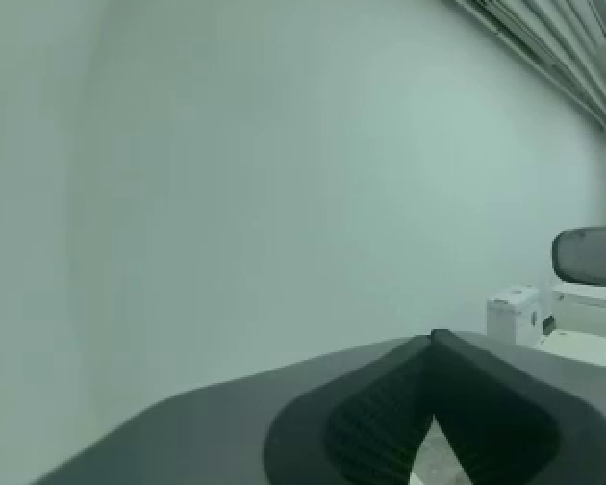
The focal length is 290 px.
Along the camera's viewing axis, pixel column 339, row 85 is 1085 mm out.
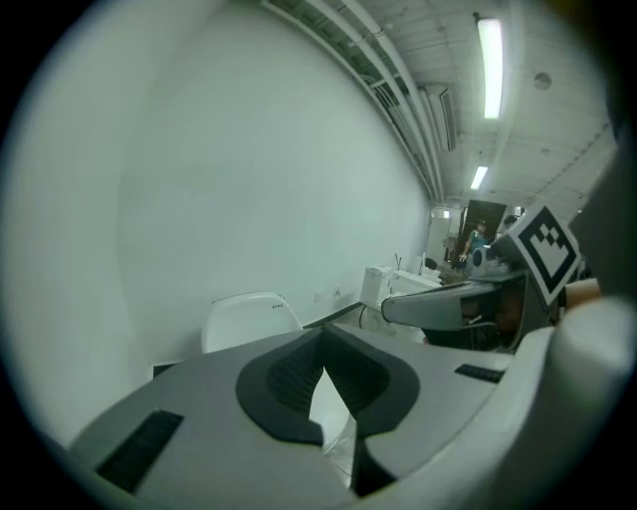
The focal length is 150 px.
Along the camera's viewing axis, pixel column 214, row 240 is 642 mm out.
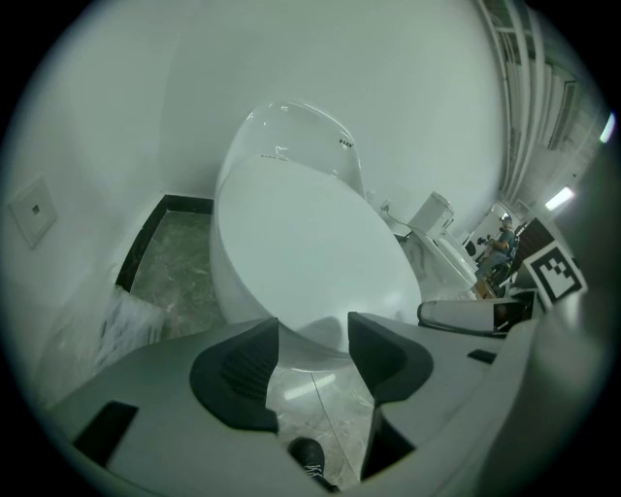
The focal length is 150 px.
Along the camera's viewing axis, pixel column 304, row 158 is 377 mm out.
